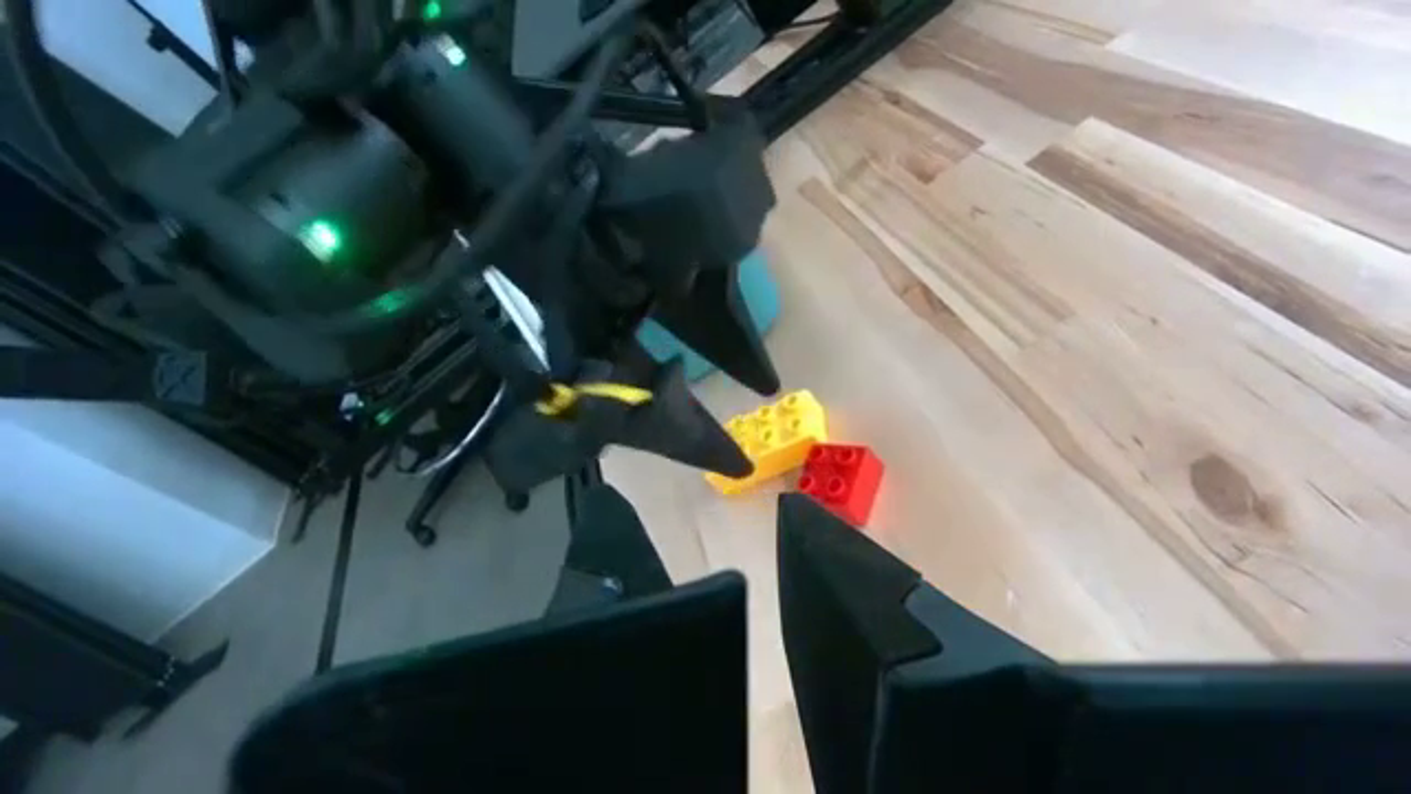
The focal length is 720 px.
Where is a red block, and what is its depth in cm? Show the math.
Location: (841, 481)
Edges: (806, 468), (877, 492)
Size in pixels = sqrt((877 - 806)^2 + (492 - 468)^2) = 75 px
Actual size: about 3.5 cm
Depth = focal length * actual size / size in pixels = 720 * 3.5 / 75 = 33.6 cm
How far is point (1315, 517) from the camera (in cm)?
23.5
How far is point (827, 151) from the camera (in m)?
0.540
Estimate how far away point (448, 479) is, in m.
2.252
